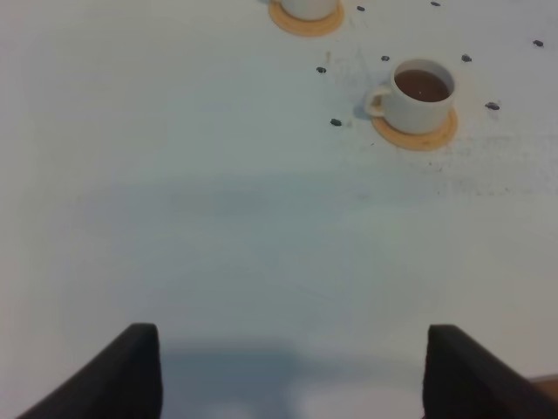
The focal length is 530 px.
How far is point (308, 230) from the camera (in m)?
0.377
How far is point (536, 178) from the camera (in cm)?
41.5
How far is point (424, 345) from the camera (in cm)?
33.5
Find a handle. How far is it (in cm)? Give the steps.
Location: (372, 104)
Opposite edges: (372, 115), (381, 85)
Size in pixels = √((381 − 372)² + (115 − 85)²) = 31 px
Real size ≈ 2.6 cm
Depth = focal length × real size / size in pixels = 530 × 2.6 / 31 = 44.5 cm
